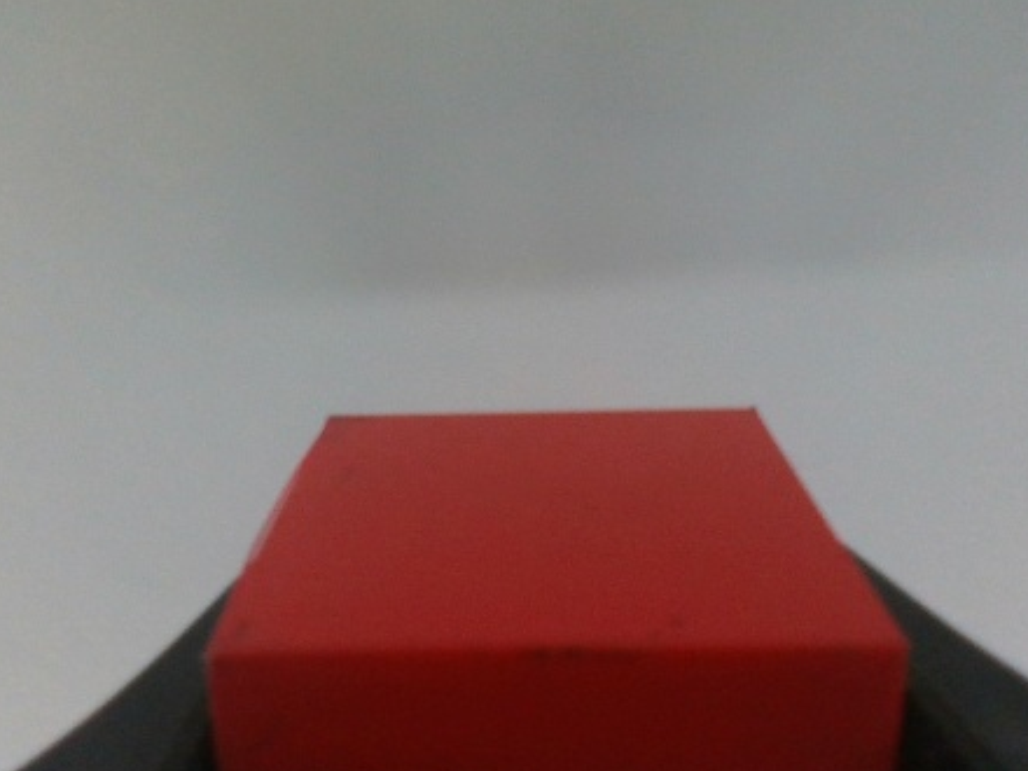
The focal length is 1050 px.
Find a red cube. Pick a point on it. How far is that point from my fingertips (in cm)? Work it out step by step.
Where the fingertips would meet: at (542, 621), depth ≈ 11.9 cm
Red cube: at (552, 596), depth ≈ 8.8 cm
Forward = object depth - fingertip depth = 8.8 - 11.9 = -3.1 cm
Right of the fingertips ≈ 0.0 cm
Down from the fingertips ≈ -0.9 cm
Total distance = √(forward² + right² + down²) = √((-3.1)² + 0.0² + (-0.9)²) = 3.2 cm
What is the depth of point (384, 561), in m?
0.09
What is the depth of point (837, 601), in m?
0.09
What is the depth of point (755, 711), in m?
0.09
